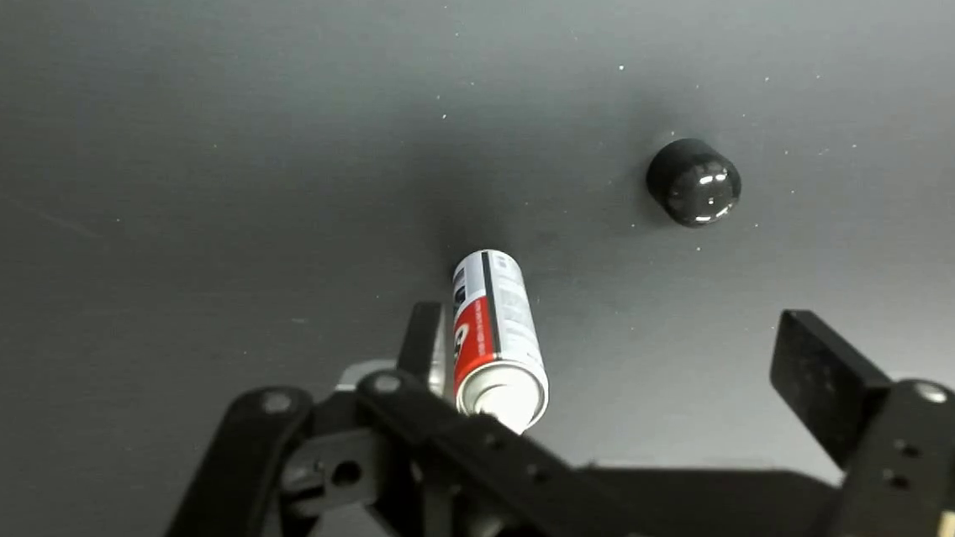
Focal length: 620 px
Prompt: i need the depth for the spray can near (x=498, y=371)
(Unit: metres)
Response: approximately 0.334 metres

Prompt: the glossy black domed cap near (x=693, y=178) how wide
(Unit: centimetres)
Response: approximately 6.4 centimetres

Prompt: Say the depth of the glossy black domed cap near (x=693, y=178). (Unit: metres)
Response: approximately 0.399 metres

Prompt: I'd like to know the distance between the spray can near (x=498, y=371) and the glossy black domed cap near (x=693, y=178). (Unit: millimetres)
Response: approximately 182 millimetres

